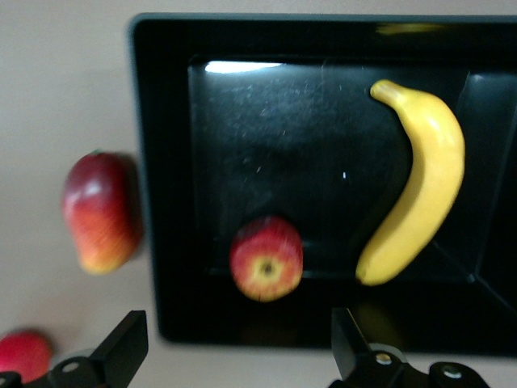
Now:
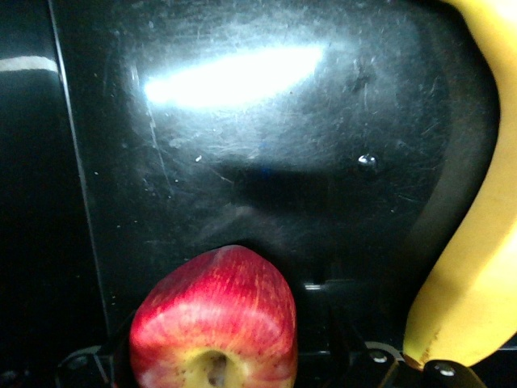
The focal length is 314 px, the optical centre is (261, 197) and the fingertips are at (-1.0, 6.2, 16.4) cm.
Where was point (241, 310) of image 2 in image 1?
[280, 242]
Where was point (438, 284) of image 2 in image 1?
[374, 240]
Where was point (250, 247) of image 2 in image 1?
[280, 216]
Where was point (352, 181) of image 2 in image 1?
[337, 187]
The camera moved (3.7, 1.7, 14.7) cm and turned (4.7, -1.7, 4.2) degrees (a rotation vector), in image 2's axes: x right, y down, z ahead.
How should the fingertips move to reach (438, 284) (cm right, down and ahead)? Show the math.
Match in image 1: (374, 240)
Lens distortion: small
Without the rotation = (374, 240) rotated by (-4.7, 1.7, -4.2) degrees = (390, 258)
Parallax in x = 390 − 438 = -48 px
Pixels from centre = 390 − 261 = 129 px
Depth = (focal length × move right − pixels from centre × move ahead) / parallax = (314 × 3.7 − 129 × 14.7) / (-48) = (1161.8 − 1896.3) / (-48) = -734.5 / (-48) = 15.3 cm
Right of the camera = (x − centre x) × depth / focal length = (438 − 261) × 15.3 / 314 = 8.6 cm
Down from the camera = (y − centre y) × depth / focal length = (284 − 197) × 15.3 / 314 = 4.2 cm
Offset = (right, down, depth) − fingertips = (8.6, 4.2, 15.3) − (-1.0, 6.2, 16.4) = (9.6, -2.0, -1.1) cm
Would the fingertips close on that exact spot? no
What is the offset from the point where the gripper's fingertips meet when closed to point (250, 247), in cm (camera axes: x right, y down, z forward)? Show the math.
Match in image 1: (280, 216)
Lens distortion: small
Without the rotation = (280, 216) rotated by (-4.7, 1.7, -4.2) degrees = (292, 240)
Parallax in x = 292 − 250 = 42 px
Pixels from centre = 292 − 261 = 31 px
Depth = (focal length × move right − pixels from centre × move ahead) / parallax = (314 × 3.7 − 31 × 14.7) / 42 = (1161.8 − 455.7) / 42 = 706.1 / 42 = 16.8 cm
Right of the camera = (x − centre x) × depth / focal length = (250 − 261) × 16.8 / 314 = -0.6 cm
Down from the camera = (y − centre y) × depth / focal length = (247 − 197) × 16.8 / 314 = 2.7 cm
Offset = (right, down, depth) − fingertips = (-0.6, 2.7, 16.8) − (-1.0, 6.2, 16.4) = (0.4, -3.5, 0.4) cm
Would the fingertips close on that exact spot? no
